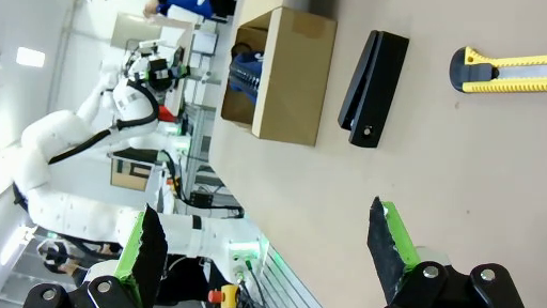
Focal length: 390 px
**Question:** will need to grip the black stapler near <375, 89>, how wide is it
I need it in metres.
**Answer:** It measures about 0.049 metres.

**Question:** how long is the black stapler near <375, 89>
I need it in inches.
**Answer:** 4.8 inches or so.

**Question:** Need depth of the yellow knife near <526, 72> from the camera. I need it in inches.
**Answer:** The yellow knife near <526, 72> sits about 9.0 inches away.

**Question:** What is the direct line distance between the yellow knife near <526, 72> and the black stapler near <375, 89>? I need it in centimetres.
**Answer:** Straight line: 17.3 centimetres.

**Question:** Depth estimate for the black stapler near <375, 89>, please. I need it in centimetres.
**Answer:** Its depth is about 38.8 centimetres.

